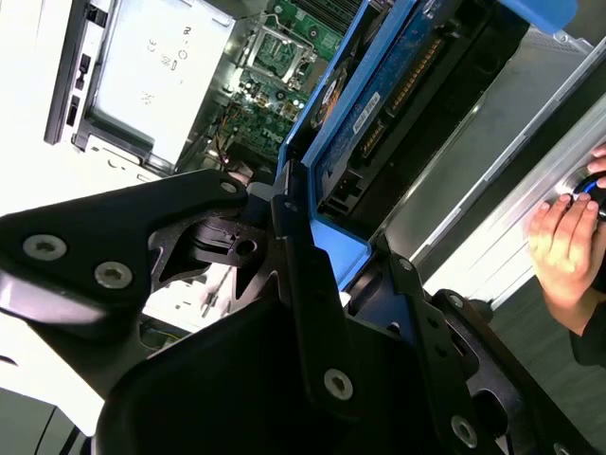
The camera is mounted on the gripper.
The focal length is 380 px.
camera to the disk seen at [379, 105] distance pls 4.9 inches
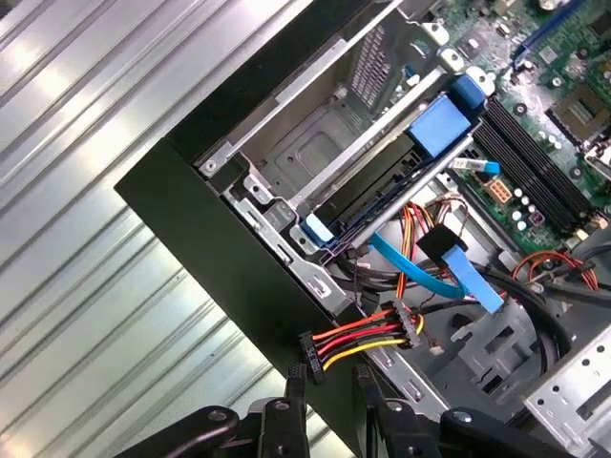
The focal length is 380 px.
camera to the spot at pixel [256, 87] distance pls 7.0 inches
